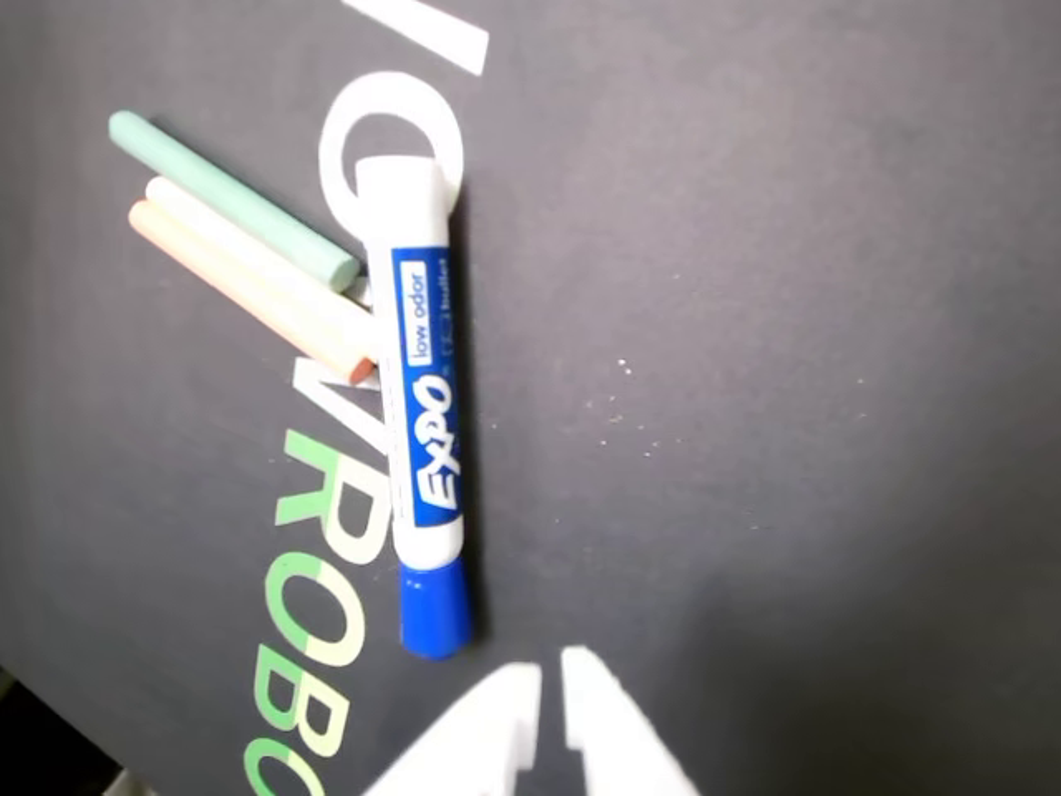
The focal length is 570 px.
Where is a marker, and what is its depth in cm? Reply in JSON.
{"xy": [403, 194], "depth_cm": 11.6}
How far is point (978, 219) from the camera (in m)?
0.10
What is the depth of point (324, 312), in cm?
14.1
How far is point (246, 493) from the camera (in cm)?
17.8
